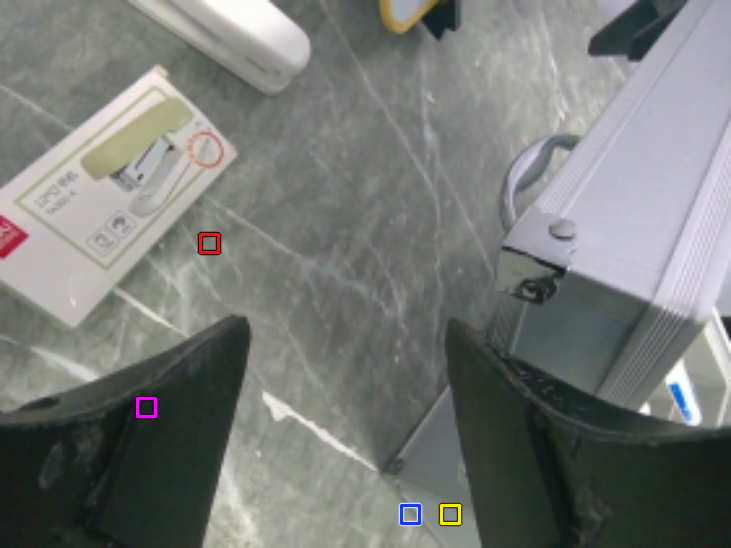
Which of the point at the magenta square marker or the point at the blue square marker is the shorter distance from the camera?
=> the point at the magenta square marker
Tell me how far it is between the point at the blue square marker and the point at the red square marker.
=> 22.5 centimeters
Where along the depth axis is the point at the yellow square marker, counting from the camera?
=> 28.4 centimeters
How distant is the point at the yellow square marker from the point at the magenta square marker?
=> 25.6 centimeters
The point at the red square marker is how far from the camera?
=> 24.7 centimeters
